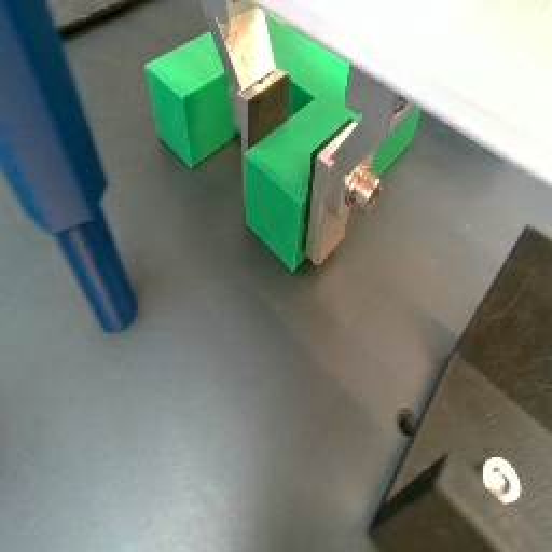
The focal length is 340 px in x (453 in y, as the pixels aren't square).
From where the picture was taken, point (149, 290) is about 13.8 cm away.
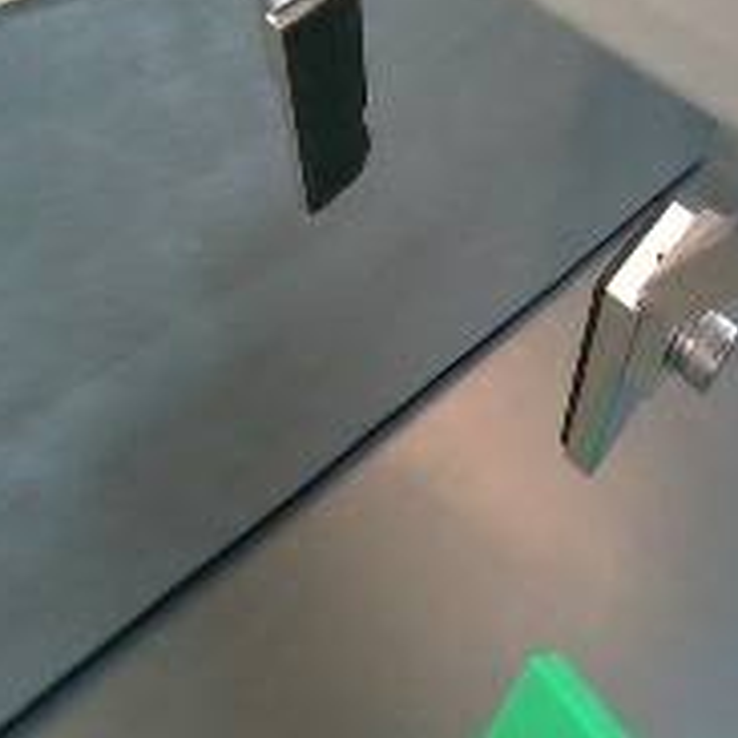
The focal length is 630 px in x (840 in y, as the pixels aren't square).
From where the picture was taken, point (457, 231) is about 37.7 cm away.
